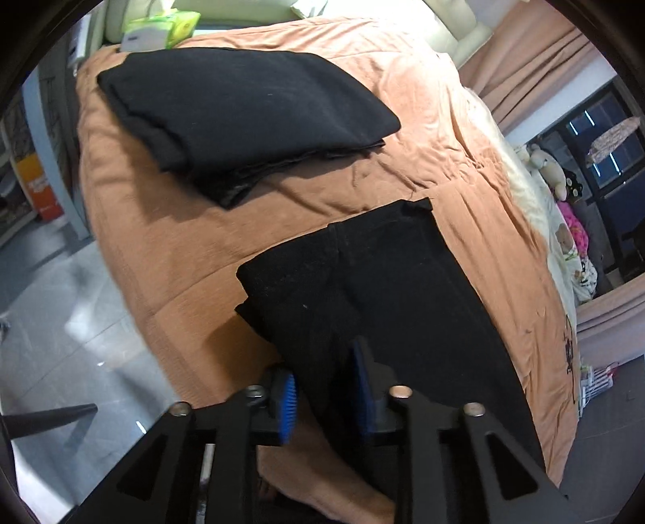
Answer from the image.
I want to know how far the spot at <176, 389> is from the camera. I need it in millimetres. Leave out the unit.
103
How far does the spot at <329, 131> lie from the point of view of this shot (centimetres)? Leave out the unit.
19.6
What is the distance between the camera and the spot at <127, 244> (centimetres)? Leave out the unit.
10.8
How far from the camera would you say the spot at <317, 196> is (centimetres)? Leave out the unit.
20.0
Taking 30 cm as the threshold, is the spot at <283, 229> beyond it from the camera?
No.
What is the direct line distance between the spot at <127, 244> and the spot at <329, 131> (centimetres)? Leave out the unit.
18.8
